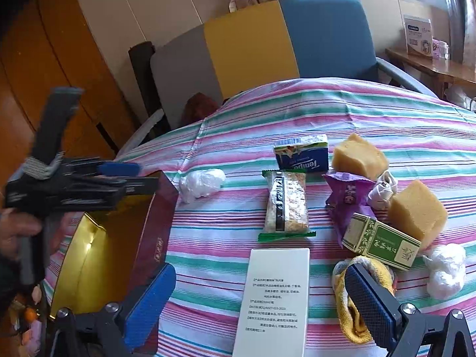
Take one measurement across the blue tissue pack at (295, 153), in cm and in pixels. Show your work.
Real size ≈ 7.5 cm
Edge pixels: (274, 153), (328, 153)
Apparent size = 328 − 274 = 54 px
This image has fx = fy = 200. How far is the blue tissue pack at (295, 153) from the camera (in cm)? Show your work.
Depth = focal length × real size / apparent size = 200 × 7.5 / 54 = 27.8 cm
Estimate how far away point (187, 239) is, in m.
0.270
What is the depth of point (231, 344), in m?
0.166
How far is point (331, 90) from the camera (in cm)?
37.3
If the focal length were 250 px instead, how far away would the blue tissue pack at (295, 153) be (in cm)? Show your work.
Depth = focal length × real size / apparent size = 250 × 7.5 / 54 = 34.7 cm
